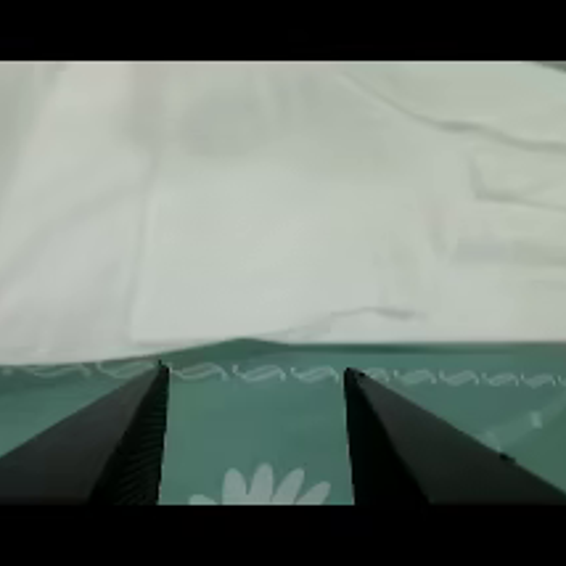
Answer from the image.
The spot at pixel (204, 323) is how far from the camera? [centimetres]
The spot at pixel (204, 323) sits about 32.0 cm away.
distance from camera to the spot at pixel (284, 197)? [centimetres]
Estimated at 33.2 cm.
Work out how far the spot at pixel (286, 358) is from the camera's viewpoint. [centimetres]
34.3 cm, roughly.
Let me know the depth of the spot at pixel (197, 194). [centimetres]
31.1 cm from the camera.
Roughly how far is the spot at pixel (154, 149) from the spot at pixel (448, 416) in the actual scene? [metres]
0.241 m or so.
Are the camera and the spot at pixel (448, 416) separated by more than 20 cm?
yep
